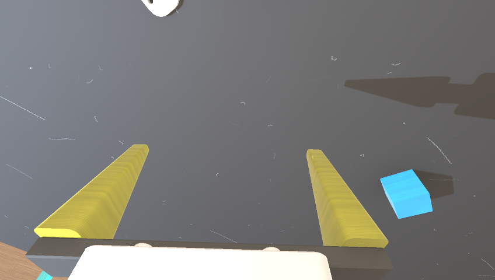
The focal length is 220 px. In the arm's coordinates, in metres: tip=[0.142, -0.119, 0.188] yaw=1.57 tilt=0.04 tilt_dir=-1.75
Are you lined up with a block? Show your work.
Block: at (407, 194)
Spot straight below the gripper: (243, 69)
Gap right in the image ≈ 0.177 m
Gap up in the image ≈ -0.116 m
Image right, in the arm's axes = (cos(yaw), sin(yaw)) = (cos(1.57), sin(1.57)) = (0.001, 1.000)
Image up, in the arm's axes = (-sin(yaw), cos(yaw)) = (-1.000, 0.001)
Move = gap right × image right + gap up × image up = 0.177 × (0.001, 1.000) + (-0.116) × (-1.000, 0.001) = (0.116, 0.177) m
New position = tip + move = (0.142, -0.119) + (0.116, 0.177) = (0.258, 0.058) m
Length of the move = √(0.116² + 0.177²) = 0.212 m
Lined up (within 0.02 m)? 0.212 ≥ 0.02, so no
